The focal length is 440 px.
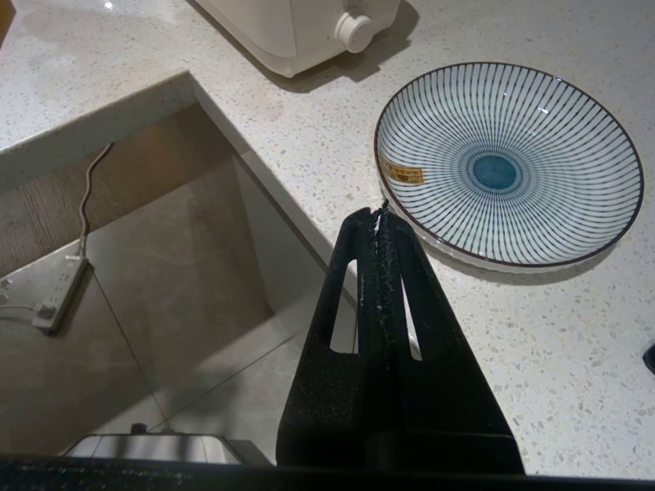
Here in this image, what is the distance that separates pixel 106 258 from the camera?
1.301 metres

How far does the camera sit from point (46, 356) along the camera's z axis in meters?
1.150

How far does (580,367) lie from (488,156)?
16.1 cm

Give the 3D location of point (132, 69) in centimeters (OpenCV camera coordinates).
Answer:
(-17.8, -16.1, 40.2)

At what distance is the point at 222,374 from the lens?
43.87 inches

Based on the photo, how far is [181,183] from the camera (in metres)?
1.440

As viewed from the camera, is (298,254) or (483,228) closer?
(483,228)

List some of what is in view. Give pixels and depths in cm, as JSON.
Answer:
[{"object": "striped blue-and-white plate", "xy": [507, 164], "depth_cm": 33.0}]

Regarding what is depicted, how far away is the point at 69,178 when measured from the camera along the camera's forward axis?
144.0 centimetres

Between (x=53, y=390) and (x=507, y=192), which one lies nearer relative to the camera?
(x=507, y=192)

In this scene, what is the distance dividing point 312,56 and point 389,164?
11.4 centimetres

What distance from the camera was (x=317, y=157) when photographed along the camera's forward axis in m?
0.346

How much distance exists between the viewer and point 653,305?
0.285 m

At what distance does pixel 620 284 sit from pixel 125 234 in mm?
1327

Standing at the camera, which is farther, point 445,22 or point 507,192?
point 445,22

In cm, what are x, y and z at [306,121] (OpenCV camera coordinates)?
(-1.7, -10.2, 36.6)

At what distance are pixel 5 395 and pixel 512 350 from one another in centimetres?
127.7

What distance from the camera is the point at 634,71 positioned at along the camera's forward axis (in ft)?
1.296
